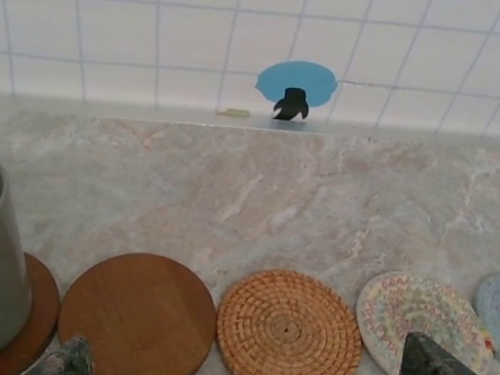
Moving the pale woven coaster at <424, 315> over to the bare wooden coaster at <137, 321> requires a horizontal shift in the frame to the left.
Direction to move the gripper sideways, toward the rattan coaster at <289, 335>: right.
